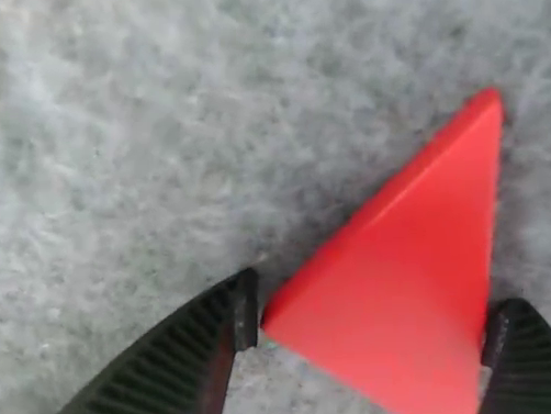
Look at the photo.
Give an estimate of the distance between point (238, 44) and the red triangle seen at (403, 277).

61 mm

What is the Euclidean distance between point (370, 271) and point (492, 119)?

41 mm

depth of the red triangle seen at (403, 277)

112 mm

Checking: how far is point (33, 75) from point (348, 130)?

65 mm

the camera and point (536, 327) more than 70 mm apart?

yes

